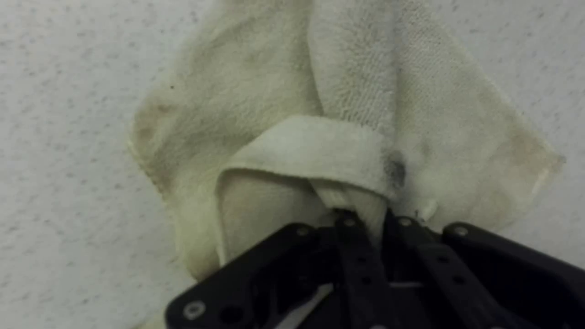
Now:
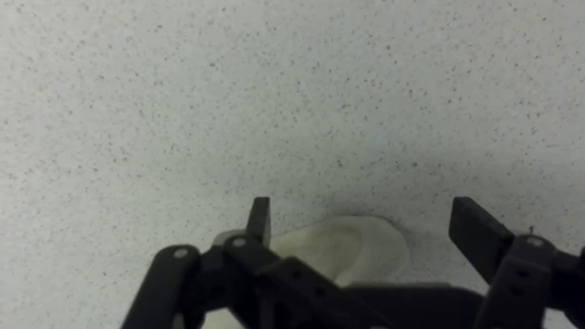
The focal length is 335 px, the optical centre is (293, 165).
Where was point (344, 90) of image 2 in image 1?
out of view
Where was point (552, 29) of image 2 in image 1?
out of view
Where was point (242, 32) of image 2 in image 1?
out of view
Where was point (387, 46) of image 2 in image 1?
out of view
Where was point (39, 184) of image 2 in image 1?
out of view
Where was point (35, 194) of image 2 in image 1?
out of view
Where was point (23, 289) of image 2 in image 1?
out of view
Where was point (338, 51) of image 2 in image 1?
out of view
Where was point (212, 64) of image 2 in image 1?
out of view
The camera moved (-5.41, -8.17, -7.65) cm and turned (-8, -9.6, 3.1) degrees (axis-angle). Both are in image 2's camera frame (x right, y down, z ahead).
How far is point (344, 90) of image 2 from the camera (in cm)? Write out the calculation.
Match in image 1: out of view, so can't triangulate
Estimated depth ≈ 20.3 cm
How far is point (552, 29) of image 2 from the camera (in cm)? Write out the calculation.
Match in image 1: out of view, so can't triangulate
Estimated depth ≈ 19.4 cm
